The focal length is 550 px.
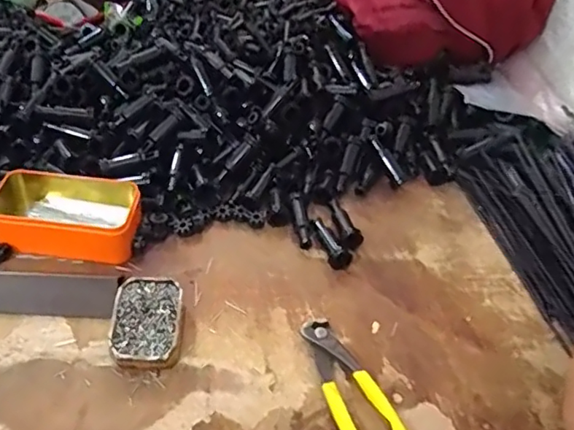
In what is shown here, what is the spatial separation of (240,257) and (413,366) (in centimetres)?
19.4

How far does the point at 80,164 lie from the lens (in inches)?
22.92

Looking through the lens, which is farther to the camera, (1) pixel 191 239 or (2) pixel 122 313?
(1) pixel 191 239

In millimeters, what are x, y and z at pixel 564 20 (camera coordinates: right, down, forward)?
(331, -234, 749)

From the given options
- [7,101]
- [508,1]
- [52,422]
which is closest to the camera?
[52,422]

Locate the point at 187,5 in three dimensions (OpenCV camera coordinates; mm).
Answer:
(-156, -323, 864)

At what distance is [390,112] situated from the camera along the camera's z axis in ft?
2.281

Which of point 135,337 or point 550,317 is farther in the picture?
point 550,317

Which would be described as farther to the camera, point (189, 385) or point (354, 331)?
point (354, 331)

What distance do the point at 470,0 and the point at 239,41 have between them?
0.281m

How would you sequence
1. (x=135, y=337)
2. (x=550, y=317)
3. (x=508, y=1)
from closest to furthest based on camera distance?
(x=135, y=337) < (x=550, y=317) < (x=508, y=1)

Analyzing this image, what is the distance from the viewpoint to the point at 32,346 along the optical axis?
45.6 cm

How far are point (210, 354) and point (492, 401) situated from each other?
23.7cm

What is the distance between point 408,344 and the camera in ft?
1.669

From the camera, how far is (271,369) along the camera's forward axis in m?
0.476

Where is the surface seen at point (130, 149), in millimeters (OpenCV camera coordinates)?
(-177, -74, 609)

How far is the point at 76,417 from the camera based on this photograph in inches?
16.56

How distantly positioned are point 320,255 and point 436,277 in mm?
114

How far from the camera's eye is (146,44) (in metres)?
0.675

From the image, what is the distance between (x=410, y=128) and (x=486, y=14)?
172 millimetres

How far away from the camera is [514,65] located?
78.8 cm

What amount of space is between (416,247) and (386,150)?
12.9cm

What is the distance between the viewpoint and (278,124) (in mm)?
651
